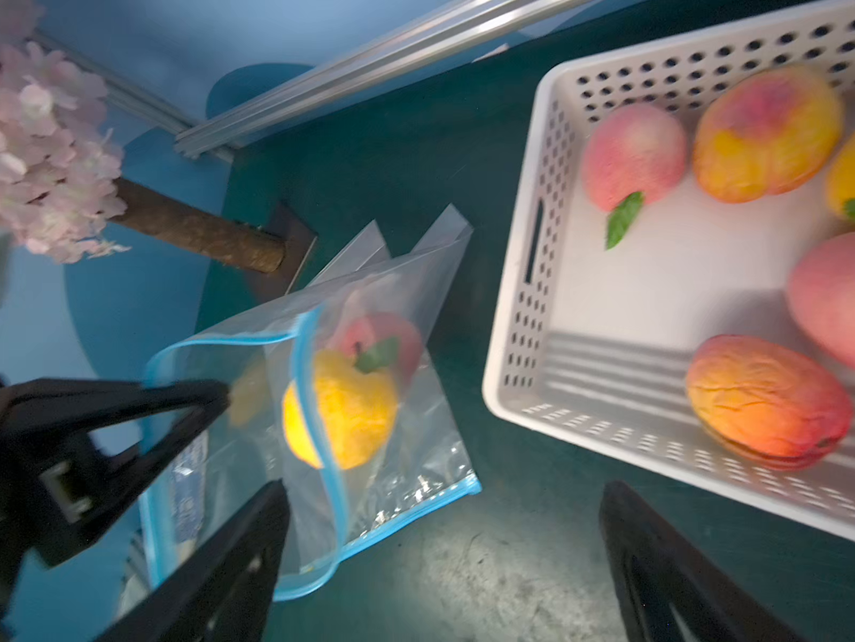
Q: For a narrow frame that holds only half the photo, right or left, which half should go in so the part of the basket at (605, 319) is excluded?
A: left
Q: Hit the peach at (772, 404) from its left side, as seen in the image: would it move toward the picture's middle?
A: no
